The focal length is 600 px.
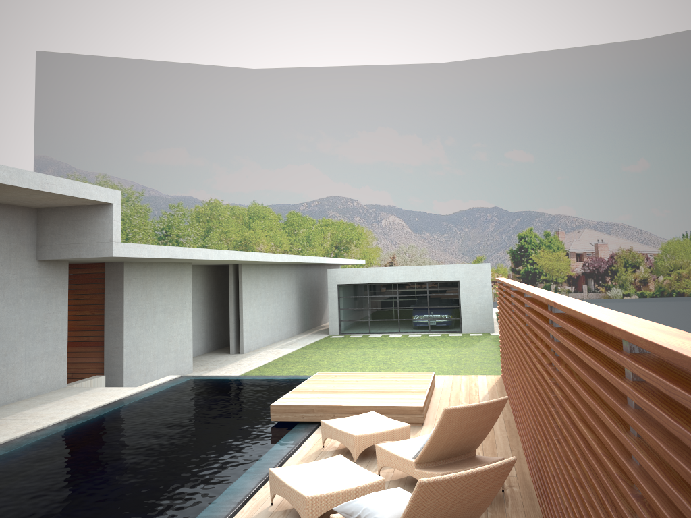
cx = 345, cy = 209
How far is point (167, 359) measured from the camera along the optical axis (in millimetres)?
14836

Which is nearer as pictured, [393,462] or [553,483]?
[553,483]

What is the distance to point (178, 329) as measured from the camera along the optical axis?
50.7 feet

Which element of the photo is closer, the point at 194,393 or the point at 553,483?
the point at 553,483

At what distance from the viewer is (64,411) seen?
356 inches

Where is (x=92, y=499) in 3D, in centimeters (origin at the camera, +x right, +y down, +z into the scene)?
(-228, 262, 537)

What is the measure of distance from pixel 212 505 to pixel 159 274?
33.5ft

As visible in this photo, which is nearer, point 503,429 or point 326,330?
point 503,429

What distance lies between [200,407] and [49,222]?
14.3 feet

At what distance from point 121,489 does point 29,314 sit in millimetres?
5833

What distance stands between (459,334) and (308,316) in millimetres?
7475

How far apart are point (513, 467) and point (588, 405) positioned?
139 inches

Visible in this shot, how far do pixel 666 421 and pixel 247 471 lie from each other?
5.30 meters

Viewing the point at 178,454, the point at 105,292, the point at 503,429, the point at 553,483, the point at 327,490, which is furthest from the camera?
the point at 105,292

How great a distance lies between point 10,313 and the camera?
32.4ft

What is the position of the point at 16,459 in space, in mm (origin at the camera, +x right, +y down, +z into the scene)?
(-3679, 2805, 6669)

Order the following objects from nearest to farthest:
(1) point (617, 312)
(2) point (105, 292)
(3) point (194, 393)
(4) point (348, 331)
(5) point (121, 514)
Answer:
(1) point (617, 312) < (5) point (121, 514) < (3) point (194, 393) < (2) point (105, 292) < (4) point (348, 331)

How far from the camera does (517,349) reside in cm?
642

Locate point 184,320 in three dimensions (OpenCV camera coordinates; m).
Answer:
(-4.27, 2.97, 15.82)

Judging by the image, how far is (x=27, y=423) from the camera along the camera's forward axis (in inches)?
327

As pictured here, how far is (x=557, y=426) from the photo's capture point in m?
3.61

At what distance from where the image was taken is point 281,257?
19.4 m

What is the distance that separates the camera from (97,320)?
13470 mm
